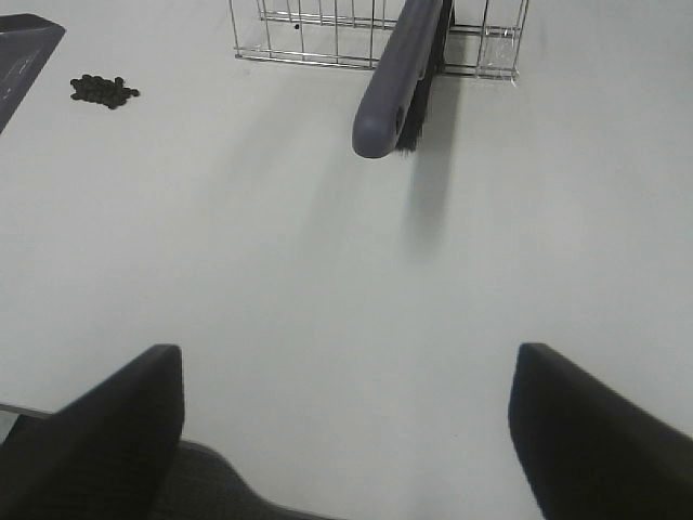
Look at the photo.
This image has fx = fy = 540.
left or right to line up w/ the brush handle?

right

If the gripper moves 10 cm in the direction it points, is it still short of the brush handle, or not? Write 1 for yes and 0 for no.

1

Please tell me how far I should go up or down in the gripper's own frame to center on the brush handle. Use cm.

up 3.4 cm

